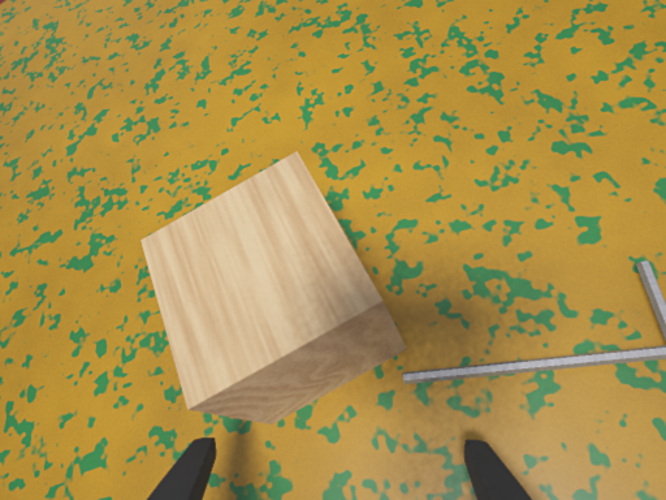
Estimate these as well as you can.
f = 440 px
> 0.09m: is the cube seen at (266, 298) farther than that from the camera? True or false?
True.
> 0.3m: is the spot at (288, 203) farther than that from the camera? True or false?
False.
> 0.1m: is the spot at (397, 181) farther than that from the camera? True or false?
True.
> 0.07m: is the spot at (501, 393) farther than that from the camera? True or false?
True.
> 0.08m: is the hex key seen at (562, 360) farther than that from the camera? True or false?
True.
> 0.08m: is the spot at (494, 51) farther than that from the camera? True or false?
True.
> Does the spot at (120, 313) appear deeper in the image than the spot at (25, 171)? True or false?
False.
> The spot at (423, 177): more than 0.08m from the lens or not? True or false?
True.
